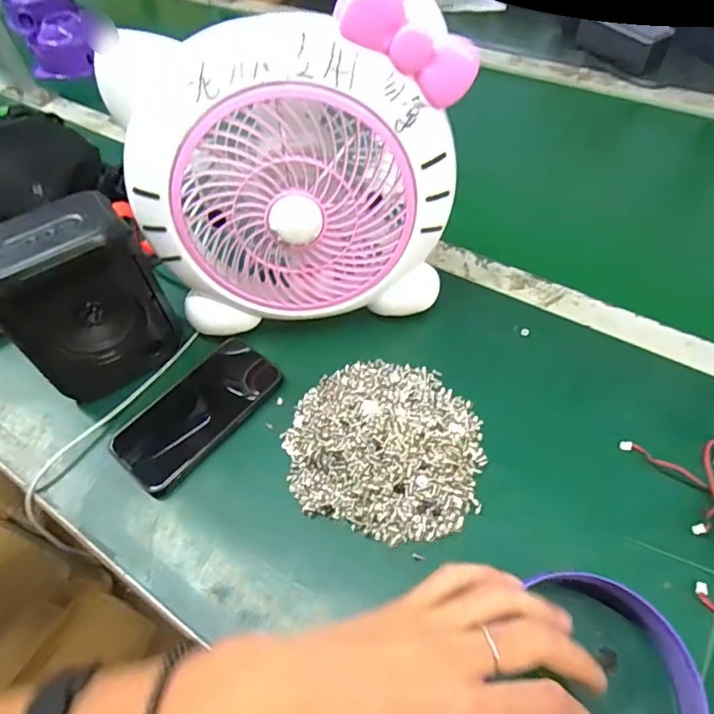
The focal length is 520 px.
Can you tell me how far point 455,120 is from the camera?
1.070 metres

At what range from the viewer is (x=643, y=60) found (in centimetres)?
68.8

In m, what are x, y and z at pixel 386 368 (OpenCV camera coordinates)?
(0.026, 0.010, 0.466)

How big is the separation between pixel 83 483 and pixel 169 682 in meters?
0.235

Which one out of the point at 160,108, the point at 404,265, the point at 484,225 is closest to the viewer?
the point at 160,108

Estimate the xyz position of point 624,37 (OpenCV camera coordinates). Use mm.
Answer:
(363, -433, 703)

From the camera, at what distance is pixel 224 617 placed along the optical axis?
1.197 feet

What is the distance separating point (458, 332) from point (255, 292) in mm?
194

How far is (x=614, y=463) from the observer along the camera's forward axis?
16.36 inches

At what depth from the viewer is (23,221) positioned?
15.35 inches

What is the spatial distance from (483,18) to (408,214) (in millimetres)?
670

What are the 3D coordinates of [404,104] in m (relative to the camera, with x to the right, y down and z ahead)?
(0.033, -0.176, 0.361)

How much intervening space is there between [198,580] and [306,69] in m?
0.362

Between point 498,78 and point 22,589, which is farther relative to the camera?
point 498,78

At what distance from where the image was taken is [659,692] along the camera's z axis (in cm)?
32.0

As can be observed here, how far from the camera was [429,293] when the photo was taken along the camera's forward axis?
0.491 metres

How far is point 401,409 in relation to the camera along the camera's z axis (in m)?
0.424

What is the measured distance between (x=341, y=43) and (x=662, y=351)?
1.192 feet

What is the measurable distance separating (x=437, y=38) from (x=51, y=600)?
59.5cm

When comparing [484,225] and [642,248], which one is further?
[484,225]

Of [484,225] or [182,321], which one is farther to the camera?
[484,225]

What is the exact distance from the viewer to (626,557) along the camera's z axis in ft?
1.223

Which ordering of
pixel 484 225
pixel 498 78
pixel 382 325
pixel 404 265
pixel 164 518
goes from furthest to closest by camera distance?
pixel 484 225 > pixel 498 78 > pixel 382 325 > pixel 404 265 > pixel 164 518
